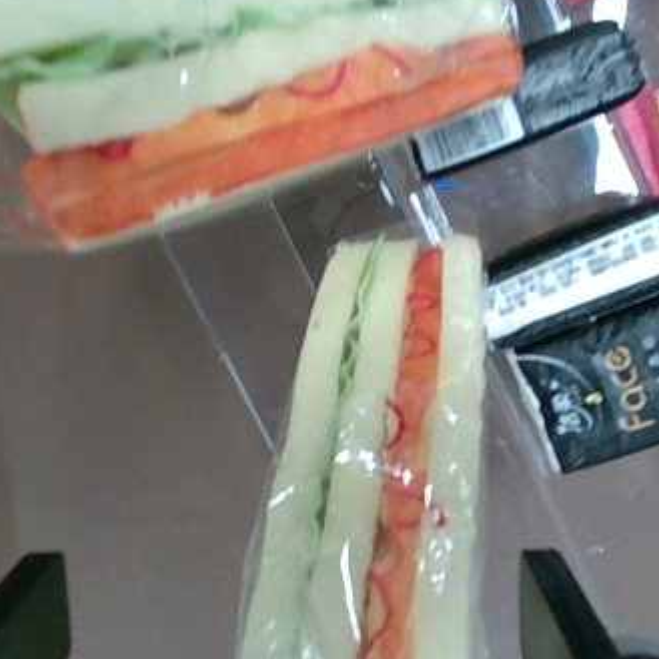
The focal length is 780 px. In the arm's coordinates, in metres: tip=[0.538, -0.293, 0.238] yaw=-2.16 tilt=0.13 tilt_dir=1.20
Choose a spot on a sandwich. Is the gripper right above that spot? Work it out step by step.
Sandwich: pixel (165, 91)
Going straight down, the gripper lands at: (325, 494)
Offset right in the image ≈ -0.028 m
Offset up in the image ≈ 0.094 m
Image right, in the arm's axes = (cos(yaw), sin(yaw)) = (cos(-2.16), sin(-2.16)) = (-0.556, -0.831)
Image up, in the arm's axes = (-sin(yaw), cos(yaw)) = (0.831, -0.556)
Move = offset right × image right + offset up × image up = -0.028 × (-0.556, -0.831) + 0.094 × (0.831, -0.556) = (0.094, -0.029) m
Target = tip + move = (0.538, -0.293) + (0.094, -0.029) = (0.632, -0.322) m
Distance to move = √(0.094² + (-0.029)²) = 0.098 m
Lined up (within 0.02 m)? 0.098 ≥ 0.02, so no
